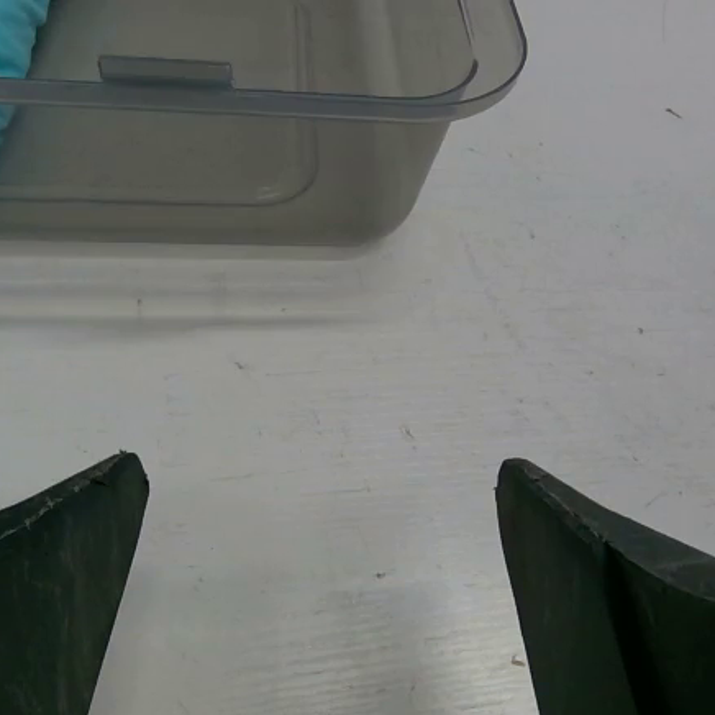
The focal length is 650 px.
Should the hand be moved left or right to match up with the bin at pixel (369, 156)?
That's right.
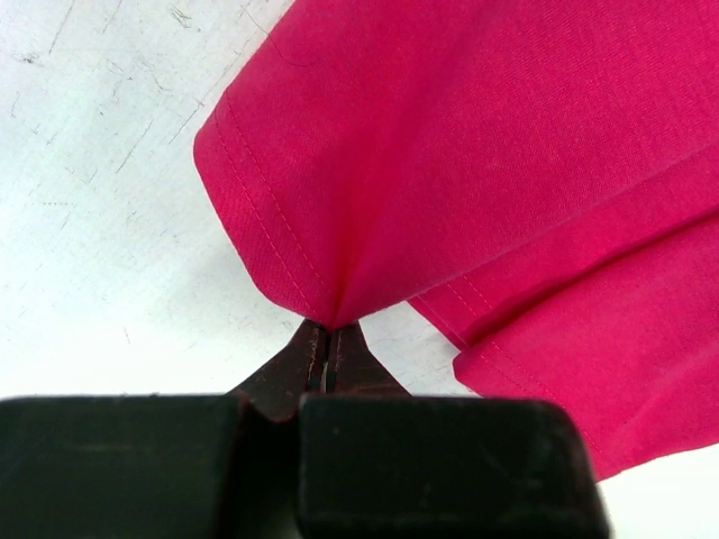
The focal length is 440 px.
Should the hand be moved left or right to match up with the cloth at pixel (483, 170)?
That's right.
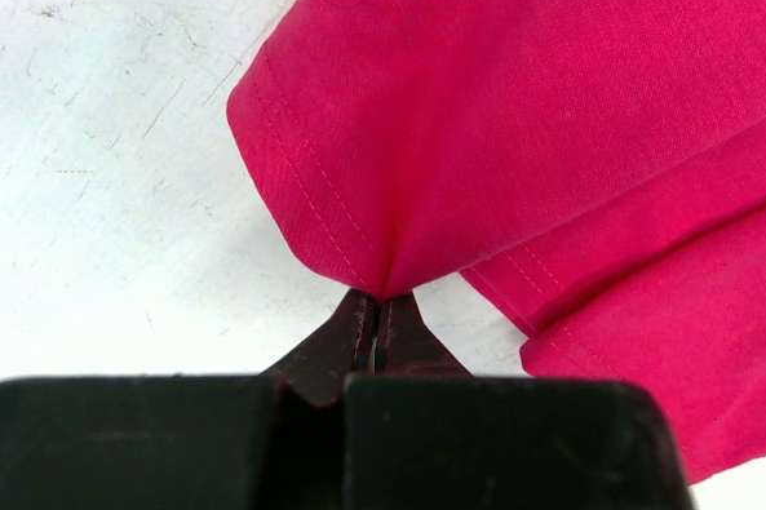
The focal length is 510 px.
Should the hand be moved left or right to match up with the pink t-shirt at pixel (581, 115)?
That's right.
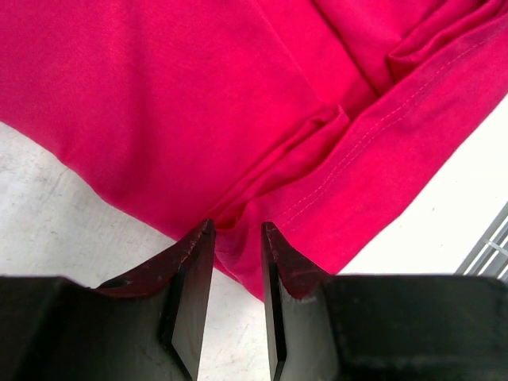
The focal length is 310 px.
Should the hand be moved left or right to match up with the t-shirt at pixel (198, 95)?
That's left.
